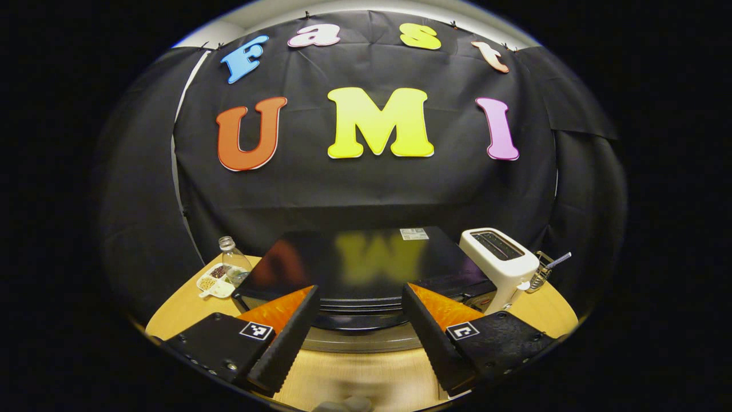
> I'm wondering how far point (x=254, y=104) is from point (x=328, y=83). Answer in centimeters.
Just about 26.9cm.
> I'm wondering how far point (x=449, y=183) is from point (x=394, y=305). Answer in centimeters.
Just about 50.4cm.
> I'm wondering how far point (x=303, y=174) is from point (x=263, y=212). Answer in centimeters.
Just about 20.2cm.
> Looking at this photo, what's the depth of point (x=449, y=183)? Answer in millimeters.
Approximately 544mm.
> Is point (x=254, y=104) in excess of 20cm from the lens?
yep
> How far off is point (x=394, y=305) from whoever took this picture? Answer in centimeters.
Around 15.3cm.
